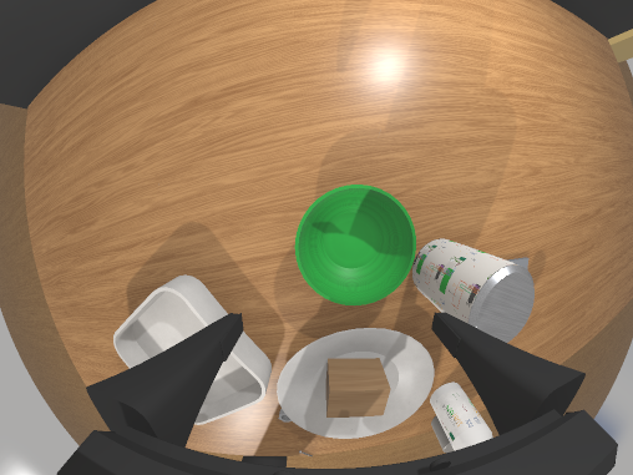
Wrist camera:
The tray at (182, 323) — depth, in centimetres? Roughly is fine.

About 26 centimetres from the camera.

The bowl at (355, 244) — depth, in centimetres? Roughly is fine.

About 24 centimetres from the camera.

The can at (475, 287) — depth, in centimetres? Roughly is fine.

About 14 centimetres from the camera.

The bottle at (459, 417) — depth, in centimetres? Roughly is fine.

About 21 centimetres from the camera.

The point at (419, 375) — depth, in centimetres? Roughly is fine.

About 26 centimetres from the camera.

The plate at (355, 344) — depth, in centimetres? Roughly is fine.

About 26 centimetres from the camera.

